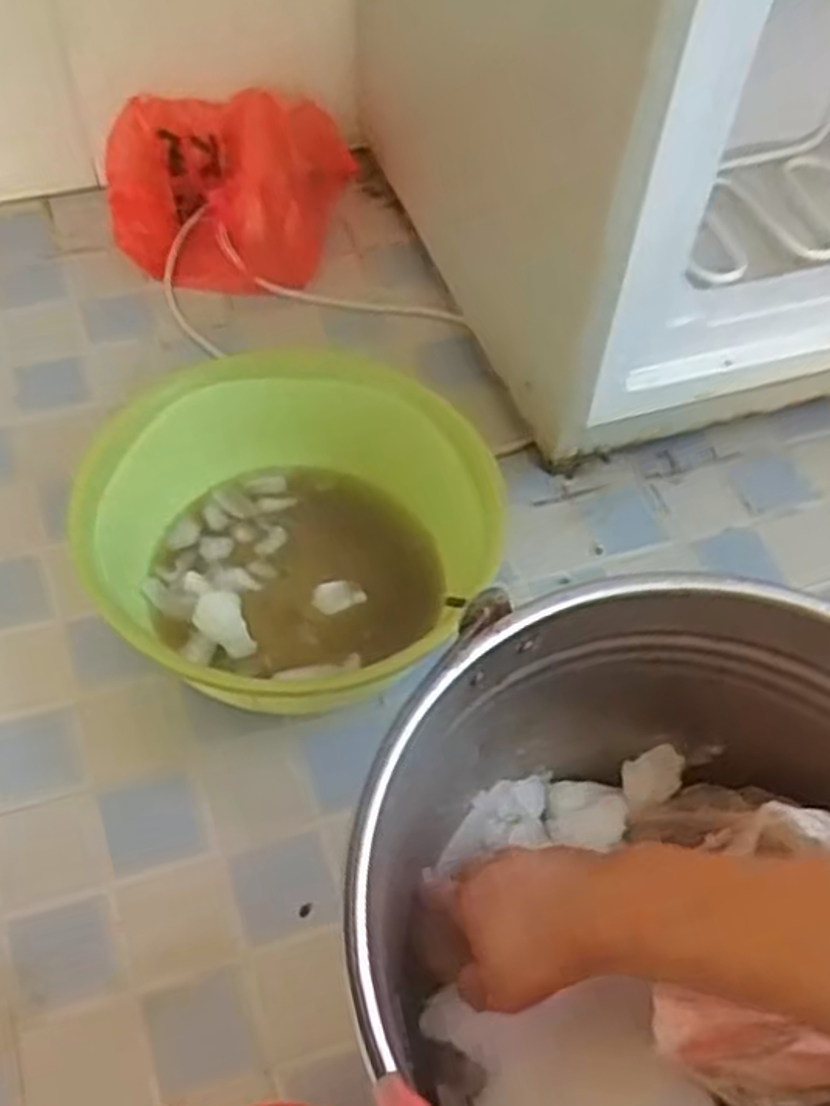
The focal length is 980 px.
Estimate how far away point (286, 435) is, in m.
0.690
